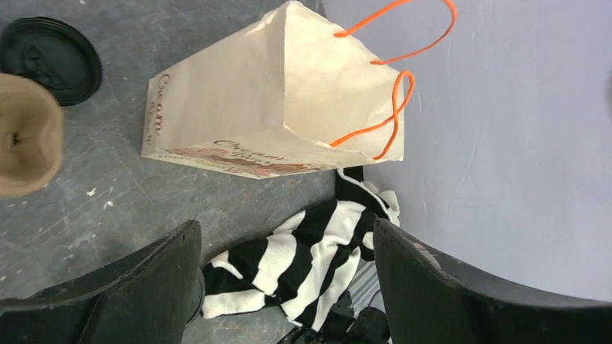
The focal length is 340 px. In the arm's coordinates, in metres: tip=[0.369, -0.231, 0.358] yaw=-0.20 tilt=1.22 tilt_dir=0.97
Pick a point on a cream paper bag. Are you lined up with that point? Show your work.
Cream paper bag: at (254, 105)
Where the gripper would land if lowered vertically: (72, 235)
Gap right in the picture ≈ 0.073 m
Gap up in the picture ≈ 0.110 m
Picture right, in the arm's axes = (cos(yaw), sin(yaw)) = (cos(-0.20), sin(-0.20)) = (0.980, -0.199)
Picture up, in the arm's axes = (-sin(yaw), cos(yaw)) = (0.199, 0.980)
Move = gap right * picture right + gap up * picture up = 0.073 * (0.980, -0.199) + 0.110 * (0.199, 0.980) = (0.093, 0.093) m
Goal = tip + move = (0.369, -0.231) + (0.093, 0.093) = (0.462, -0.138) m
Distance to move = sqrt(0.093^2 + 0.093^2) = 0.132 m
Lined up (within 0.02 m)? 0.132 >= 0.02, so no
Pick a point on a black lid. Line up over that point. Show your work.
Black lid: at (45, 52)
Where the gripper would land if lowered vertically: (72, 235)
Gap right in the picture ≈ -0.051 m
Gap up in the picture ≈ 0.195 m
Picture right, in the arm's axes = (cos(yaw), sin(yaw)) = (cos(-0.20), sin(-0.20)) = (0.980, -0.199)
Picture up, in the arm's axes = (-sin(yaw), cos(yaw)) = (0.199, 0.980)
Move = gap right * picture right + gap up * picture up = -0.051 * (0.980, -0.199) + 0.195 * (0.199, 0.980) = (-0.011, 0.201) m
Goal = tip + move = (0.369, -0.231) + (-0.011, 0.201) = (0.358, -0.030) m
Distance to move = sqrt((-0.011)^2 + 0.201^2) = 0.201 m
Lined up before moving (within 0.02 m)? 0.201 >= 0.02, so no
